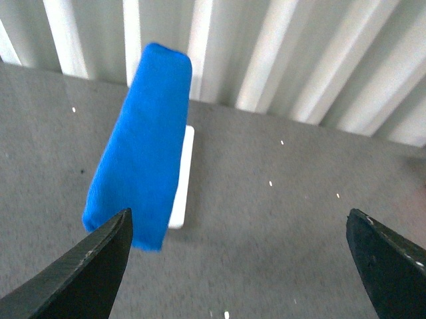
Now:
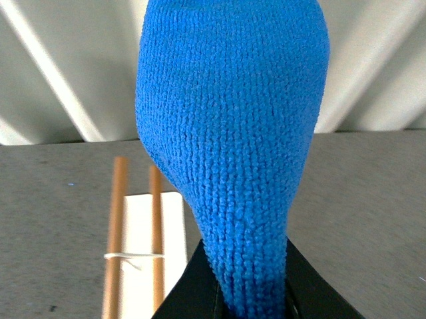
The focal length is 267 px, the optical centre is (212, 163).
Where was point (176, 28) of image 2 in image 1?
out of view
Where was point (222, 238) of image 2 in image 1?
moved
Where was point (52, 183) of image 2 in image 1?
[99, 103]
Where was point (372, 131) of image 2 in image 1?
[347, 133]
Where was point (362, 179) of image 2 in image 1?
[334, 158]
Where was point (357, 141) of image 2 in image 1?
[335, 136]
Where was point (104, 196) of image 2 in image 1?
hidden
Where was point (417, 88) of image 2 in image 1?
[379, 94]
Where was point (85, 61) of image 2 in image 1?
[157, 15]
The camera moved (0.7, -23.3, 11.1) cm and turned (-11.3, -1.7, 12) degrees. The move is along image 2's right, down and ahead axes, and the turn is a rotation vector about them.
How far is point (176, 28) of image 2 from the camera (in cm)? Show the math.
In image 1: out of view, so can't triangulate
Depth ≈ 10.7 cm
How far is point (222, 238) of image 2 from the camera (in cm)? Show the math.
In image 1: it moved, so can't triangulate
Depth ≈ 6.7 cm
